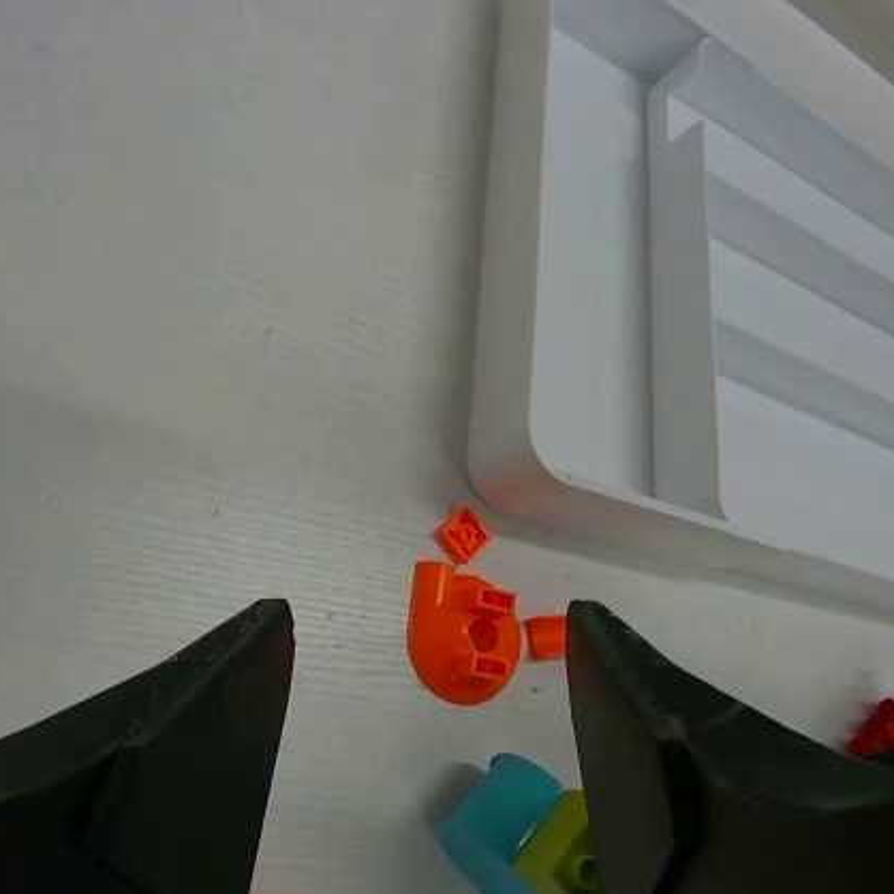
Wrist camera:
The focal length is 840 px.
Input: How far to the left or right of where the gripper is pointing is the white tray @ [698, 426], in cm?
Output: 10.2 centimetres to the right.
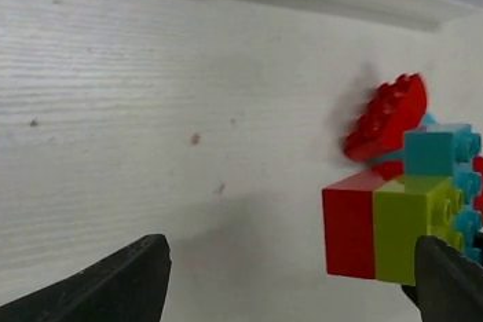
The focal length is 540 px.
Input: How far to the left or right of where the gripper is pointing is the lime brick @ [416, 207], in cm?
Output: 3.7 centimetres to the right.
